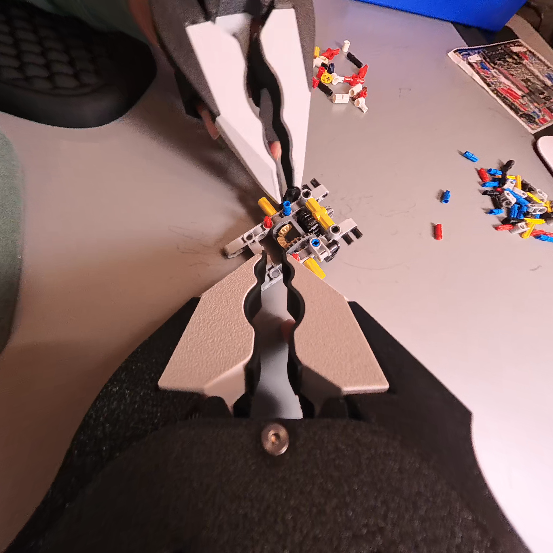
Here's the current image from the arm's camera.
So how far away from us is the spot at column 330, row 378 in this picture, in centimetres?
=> Roughly 6.6 cm.
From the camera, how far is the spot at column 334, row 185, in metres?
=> Roughly 0.208 m.
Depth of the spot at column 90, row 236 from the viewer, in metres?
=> Roughly 0.155 m.
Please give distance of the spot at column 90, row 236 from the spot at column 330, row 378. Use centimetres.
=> Roughly 17.5 cm.
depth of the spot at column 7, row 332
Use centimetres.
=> Roughly 12.9 cm.
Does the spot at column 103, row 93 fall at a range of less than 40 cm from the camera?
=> Yes.
